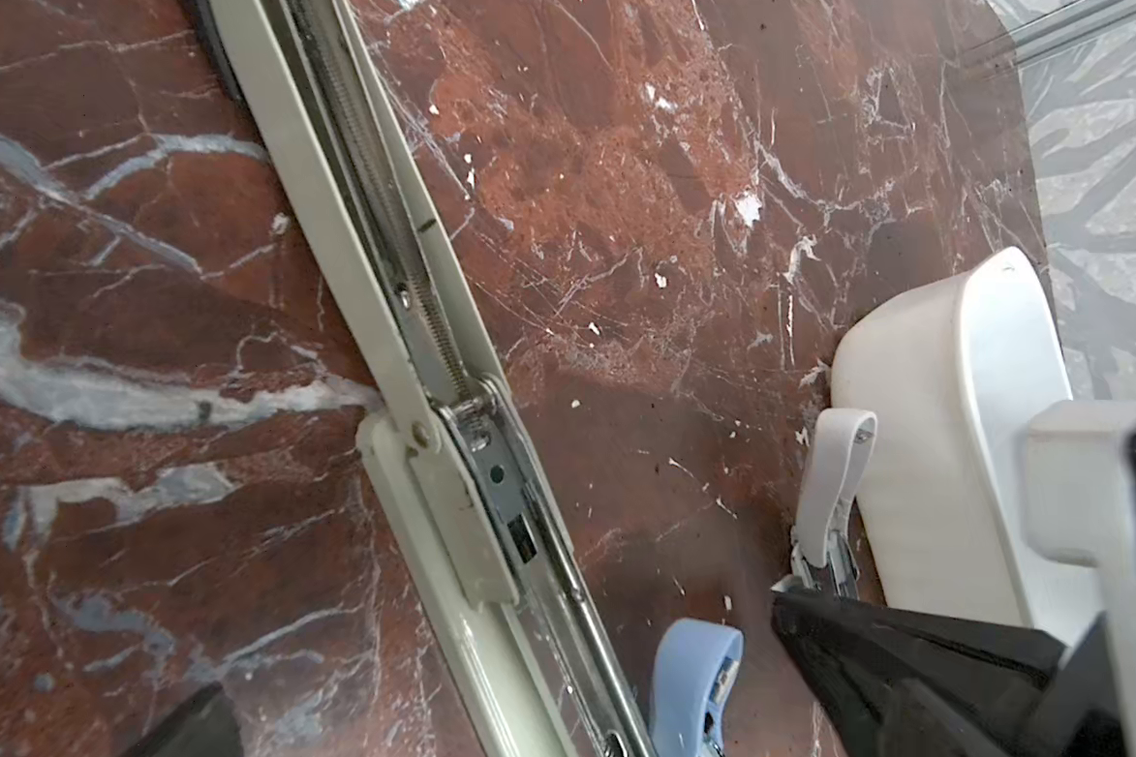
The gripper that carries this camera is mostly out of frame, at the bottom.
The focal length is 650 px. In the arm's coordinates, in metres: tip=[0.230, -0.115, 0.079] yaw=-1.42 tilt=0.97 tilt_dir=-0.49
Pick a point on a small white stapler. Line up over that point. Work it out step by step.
Small white stapler: at (835, 465)
Spot straight below the gripper: (339, 659)
Gap right in the image ~ 0.174 m
Gap up in the image ~ 0.048 m
Image right, in the arm's axes = (cos(yaw), sin(yaw)) = (cos(-1.42), sin(-1.42)) = (0.150, -0.989)
Image up, in the arm's axes = (-sin(yaw), cos(yaw)) = (0.989, 0.150)
Move = gap right * image right + gap up * image up = 0.174 * (0.150, -0.989) + 0.048 * (0.989, 0.150) = (0.074, -0.165) m
Target = tip + move = (0.230, -0.115) + (0.074, -0.165) = (0.304, -0.280) m
Length of the move = sqrt(0.074**2 + (-0.165)**2) = 0.181 m
Lined up before the move (within 0.02 m)? 0.181 >= 0.02, so no
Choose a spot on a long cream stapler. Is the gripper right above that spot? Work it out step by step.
Long cream stapler: at (356, 176)
Spot straight below the gripper: (339, 659)
Gap right in the image ~ -0.016 m, after correcting for the viewing angle (in raw pixels, the point is right of the landing spot)
Gap up in the image ~ 0.094 m
Image right, in the arm's axes = (cos(yaw), sin(yaw)) = (cos(-1.42), sin(-1.42)) = (0.150, -0.989)
Image up, in the arm's axes = (-sin(yaw), cos(yaw)) = (0.989, 0.150)
Move = gap right * image right + gap up * image up = -0.016 * (0.150, -0.989) + 0.094 * (0.989, 0.150) = (0.091, 0.030) m
Target = tip + move = (0.230, -0.115) + (0.091, 0.030) = (0.321, -0.085) m
Length of the move = sqrt(0.091**2 + 0.030**2) = 0.096 m
Lined up (within 0.02 m)? 0.096 >= 0.02, so no
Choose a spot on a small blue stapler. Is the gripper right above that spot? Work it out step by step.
Small blue stapler: at (693, 676)
Spot straight below the gripper: (339, 659)
Gap right in the image ~ 0.077 m
Gap up in the image ~ -0.008 m
Image right, in the arm's axes = (cos(yaw), sin(yaw)) = (cos(-1.42), sin(-1.42)) = (0.150, -0.989)
Image up, in the arm's axes = (-sin(yaw), cos(yaw)) = (0.989, 0.150)
Move = gap right * image right + gap up * image up = 0.077 * (0.150, -0.989) + (-0.008) * (0.989, 0.150) = (0.004, -0.077) m
Target = tip + move = (0.230, -0.115) + (0.004, -0.077) = (0.234, -0.192) m
Length of the move = sqrt(0.004**2 + (-0.077)**2) = 0.077 m
Lined up (within 0.02 m)? 0.077 >= 0.02, so no
